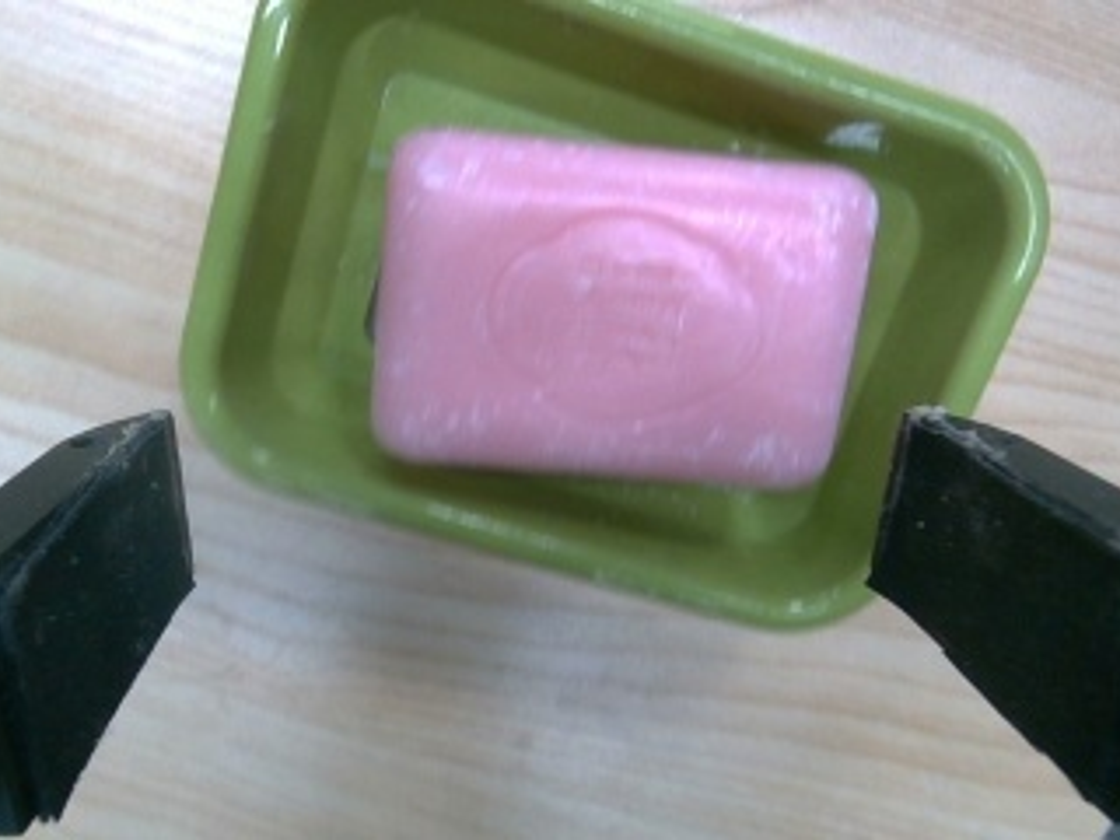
> How much is the width of the pink soap bar?
1. 72 millimetres
2. 49 millimetres
2
> The pink soap bar, length end to end?
1. 32 millimetres
2. 48 millimetres
3. 72 millimetres
4. 21 millimetres
3
> What is the true 3D distance from the green soap dish located at (631, 71) to the pink soap bar located at (621, 288)?
1. 40 millimetres
2. 15 millimetres
3. 25 millimetres
1
> Estimate the distance between the camera and the green soap dish.
1. 200 millimetres
2. 123 millimetres
2
